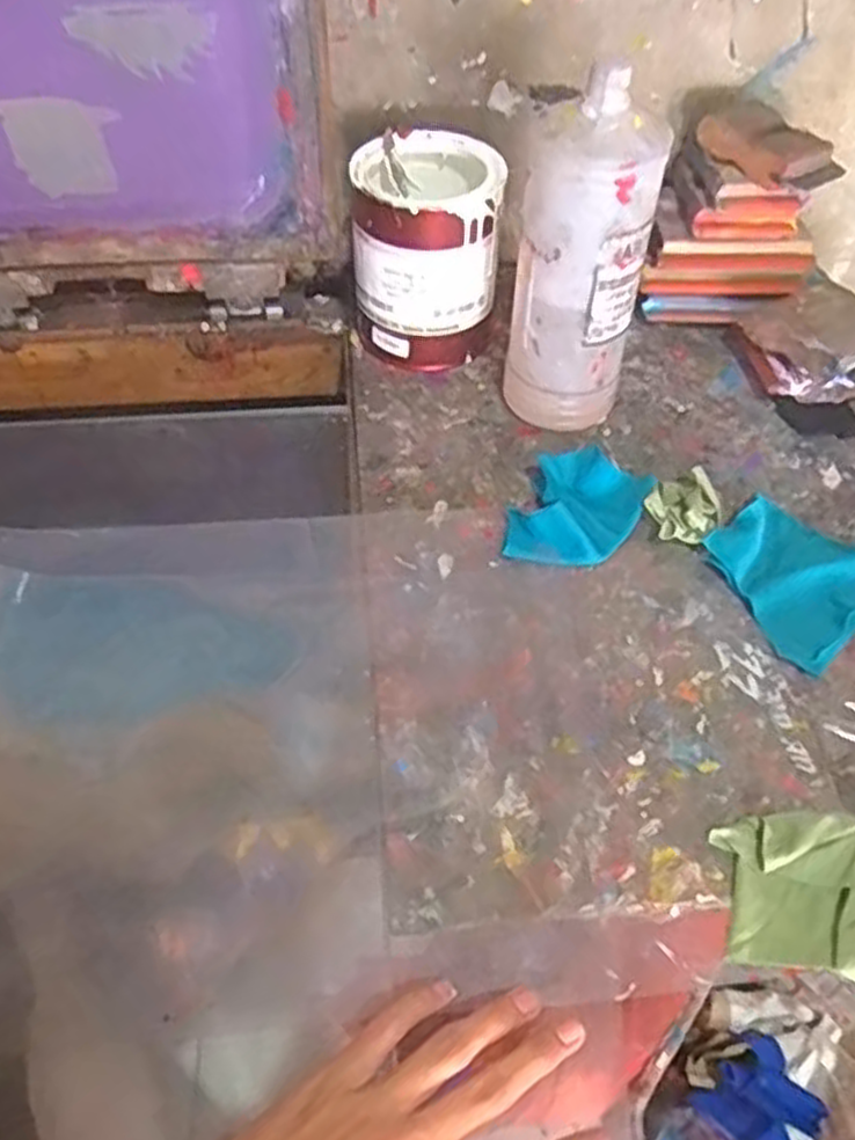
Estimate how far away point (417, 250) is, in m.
0.61
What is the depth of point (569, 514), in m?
0.57
